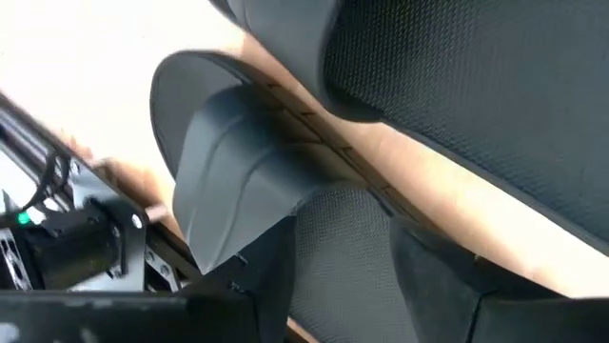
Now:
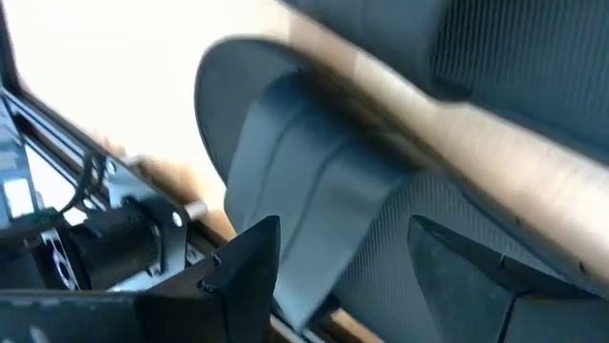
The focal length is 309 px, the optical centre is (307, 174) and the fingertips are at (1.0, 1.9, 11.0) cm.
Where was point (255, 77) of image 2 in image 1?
[204, 89]
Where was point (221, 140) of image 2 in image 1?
[174, 147]
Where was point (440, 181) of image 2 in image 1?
[359, 192]
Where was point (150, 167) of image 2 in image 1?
[116, 170]
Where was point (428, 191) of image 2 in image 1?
[346, 201]
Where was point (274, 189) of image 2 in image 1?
[209, 194]
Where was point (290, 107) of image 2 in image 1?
[226, 118]
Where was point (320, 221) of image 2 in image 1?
[248, 225]
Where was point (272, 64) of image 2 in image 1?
[218, 77]
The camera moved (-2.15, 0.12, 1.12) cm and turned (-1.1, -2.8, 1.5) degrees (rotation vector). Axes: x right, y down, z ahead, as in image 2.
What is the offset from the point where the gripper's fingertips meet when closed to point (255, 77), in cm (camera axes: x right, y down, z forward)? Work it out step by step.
Same point in image 1: (204, 89)
Lens distortion: small
Corrected for the turn = (204, 89) rotated by (1.1, 2.8, -1.5) degrees = (218, 86)
Shift in x = 218 − 255 = -37 px
Pixels from centre = 218 − 307 = -89 px
Depth = (focal length × move right − pixels from centre × move ahead) / shift = (309 × (-2.15) − (-89) × 1.12) / (-37) = (-664.35 − (-99.68)) / (-37) = -564.67 / (-37) = 15.3 cm
Right of the camera = (x − centre x) × depth / focal length = (255 − 307) × 15.3 / 309 = -2.6 cm
Down from the camera = (y − centre y) × depth / focal length = (77 − 174) × 15.3 / 309 = -4.8 cm
From the fingertips = (right, down, depth) − fingertips = (-2.6, -4.8, 15.3) − (1.0, 1.9, 11.0) = (-3.6, -6.7, 4.3) cm
Between the fingers? no
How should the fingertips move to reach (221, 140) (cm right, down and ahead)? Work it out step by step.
Same point in image 1: (174, 147)
Lens distortion: small
Corrected for the turn = (174, 147) rotated by (1.1, 2.8, -1.5) degrees = (191, 145)
Shift in x = 191 − 221 = -30 px
Pixels from centre = 191 − 307 = -116 px
Depth = (focal length × move right − pixels from centre × move ahead) / shift = (309 × (-2.15) − (-116) × 1.12) / (-30) = (-664.35 − (-129.92)) / (-30) = -534.43 / (-30) = 17.8 cm
Right of the camera = (x − centre x) × depth / focal length = (221 − 307) × 17.8 / 309 = -5.0 cm
Down from the camera = (y − centre y) × depth / focal length = (140 − 174) × 17.8 / 309 = -2.0 cm
From the fingertips = (right, down, depth) − fingertips = (-5.0, -2.0, 17.8) − (1.0, 1.9, 11.0) = (-6.0, -3.9, 6.8) cm
Between the fingers? no
